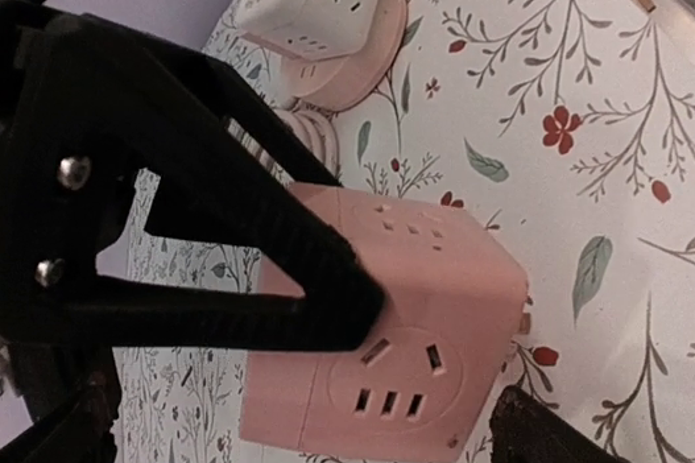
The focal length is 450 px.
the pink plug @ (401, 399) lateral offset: right 22 mm
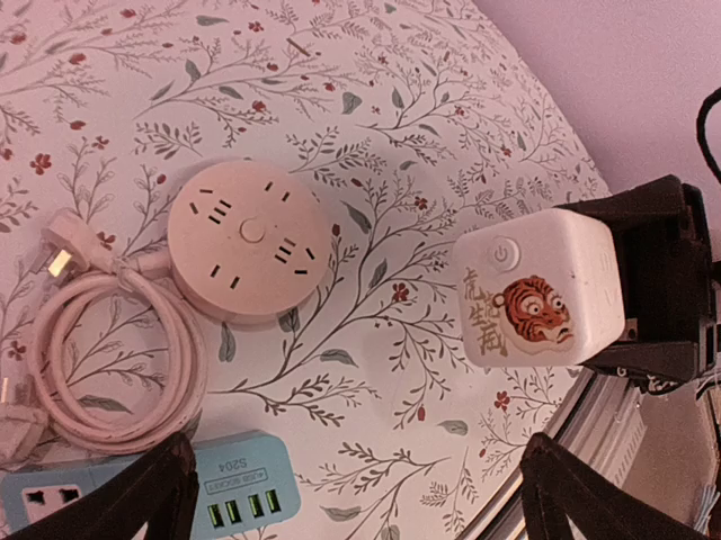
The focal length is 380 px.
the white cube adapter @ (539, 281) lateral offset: right 64 mm
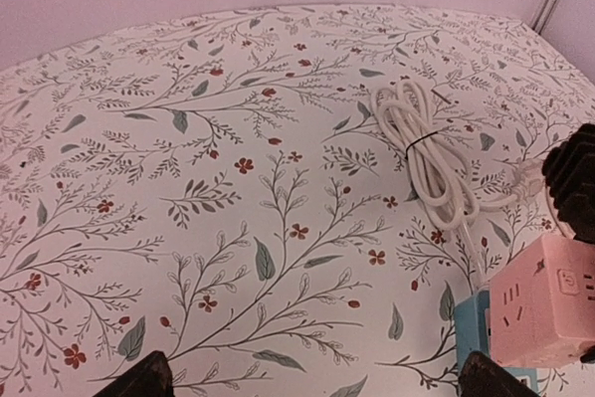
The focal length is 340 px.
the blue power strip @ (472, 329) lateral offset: right 106 mm
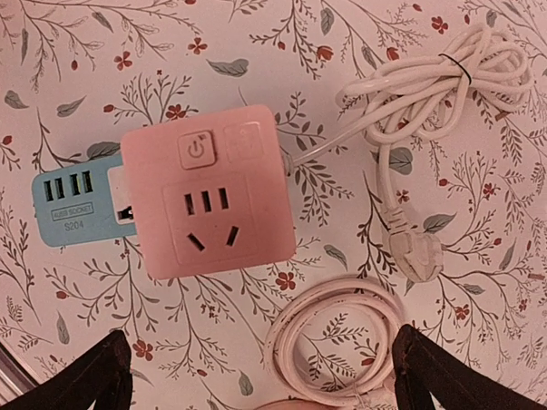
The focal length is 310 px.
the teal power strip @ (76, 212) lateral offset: left 112 mm
